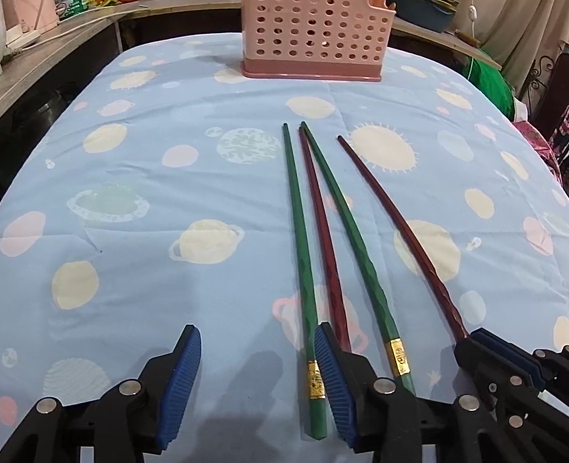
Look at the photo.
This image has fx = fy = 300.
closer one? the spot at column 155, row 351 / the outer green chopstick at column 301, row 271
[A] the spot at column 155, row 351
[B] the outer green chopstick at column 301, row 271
[A]
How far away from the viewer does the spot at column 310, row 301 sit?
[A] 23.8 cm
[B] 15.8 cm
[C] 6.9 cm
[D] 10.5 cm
[B]
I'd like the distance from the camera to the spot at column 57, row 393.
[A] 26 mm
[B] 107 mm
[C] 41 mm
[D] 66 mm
[B]
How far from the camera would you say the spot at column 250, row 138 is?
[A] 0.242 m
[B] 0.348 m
[A]
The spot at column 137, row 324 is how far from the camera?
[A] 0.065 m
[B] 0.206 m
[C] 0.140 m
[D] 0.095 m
[C]
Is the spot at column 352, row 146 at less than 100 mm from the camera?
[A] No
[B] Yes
[A]
